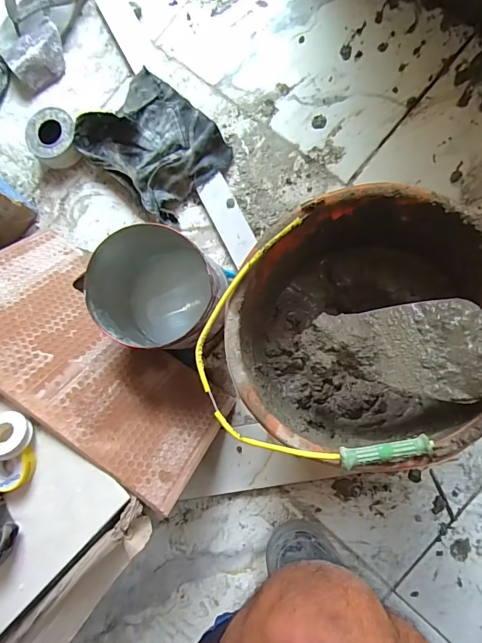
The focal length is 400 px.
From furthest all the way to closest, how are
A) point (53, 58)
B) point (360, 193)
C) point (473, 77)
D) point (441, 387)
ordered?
1. point (53, 58)
2. point (473, 77)
3. point (360, 193)
4. point (441, 387)

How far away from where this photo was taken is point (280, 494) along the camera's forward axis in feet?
1.84

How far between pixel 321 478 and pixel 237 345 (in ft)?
0.92

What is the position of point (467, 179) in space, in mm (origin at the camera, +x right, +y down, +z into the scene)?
(326, -205, 573)

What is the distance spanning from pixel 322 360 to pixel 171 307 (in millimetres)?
281

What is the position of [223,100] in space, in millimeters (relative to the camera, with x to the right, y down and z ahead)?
(-29, -354, 637)

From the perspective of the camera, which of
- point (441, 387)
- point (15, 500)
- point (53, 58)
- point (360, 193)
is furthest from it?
point (53, 58)

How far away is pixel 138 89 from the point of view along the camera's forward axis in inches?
24.56

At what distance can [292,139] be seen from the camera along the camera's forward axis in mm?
613

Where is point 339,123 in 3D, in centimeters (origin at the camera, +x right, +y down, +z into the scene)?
(15.0, -30.2, 60.7)

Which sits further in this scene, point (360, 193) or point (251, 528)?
point (251, 528)

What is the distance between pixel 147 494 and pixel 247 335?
0.21 meters

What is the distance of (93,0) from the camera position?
68.0 cm

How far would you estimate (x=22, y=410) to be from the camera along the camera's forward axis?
0.45 m

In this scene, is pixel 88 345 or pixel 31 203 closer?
pixel 88 345

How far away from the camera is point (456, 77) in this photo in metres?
0.59

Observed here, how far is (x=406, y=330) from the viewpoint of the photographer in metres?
0.37

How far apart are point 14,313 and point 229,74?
1.619ft

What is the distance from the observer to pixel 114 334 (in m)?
0.47

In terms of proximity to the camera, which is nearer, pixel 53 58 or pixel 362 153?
pixel 362 153

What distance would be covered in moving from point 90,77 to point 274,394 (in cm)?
62.1

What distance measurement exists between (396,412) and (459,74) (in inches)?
20.27

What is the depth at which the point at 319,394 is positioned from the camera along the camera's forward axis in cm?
46.5
